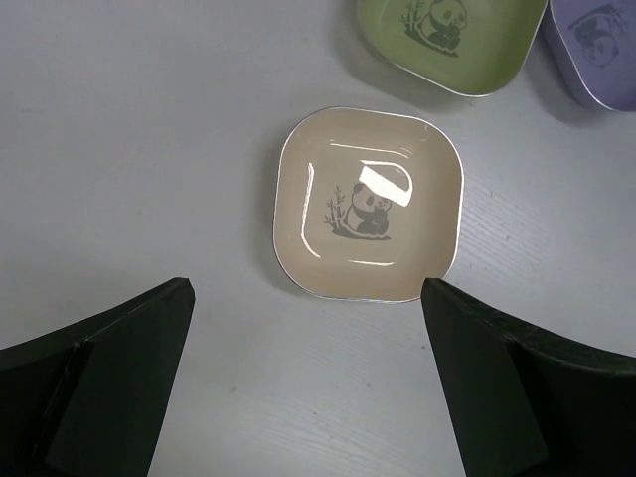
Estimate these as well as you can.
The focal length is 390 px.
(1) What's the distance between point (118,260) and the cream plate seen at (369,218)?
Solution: 0.202 m
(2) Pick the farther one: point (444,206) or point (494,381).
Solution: point (444,206)
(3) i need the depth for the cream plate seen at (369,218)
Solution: 0.325 m
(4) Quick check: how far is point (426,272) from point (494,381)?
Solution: 0.241 m
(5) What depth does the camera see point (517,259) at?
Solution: 0.342 m
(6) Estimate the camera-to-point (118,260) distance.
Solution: 0.301 m
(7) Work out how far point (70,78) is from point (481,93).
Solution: 0.322 m
